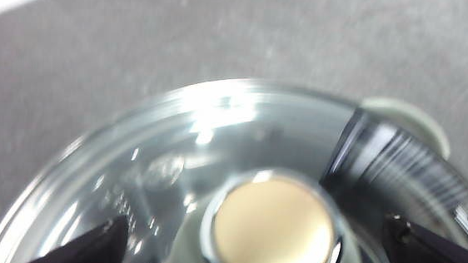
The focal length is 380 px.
What lateral correction lines the TCP up with the knob seen at <271, 240> in mm? Answer in a sentence. -> To be in line with the knob seen at <271, 240>, the fingertips should slide 5 mm to the right.
How far off is the knob seen at <271, 240> from whoever took this picture in mm? Answer in a sentence. -> The range from the camera to the knob seen at <271, 240> is 128 mm.
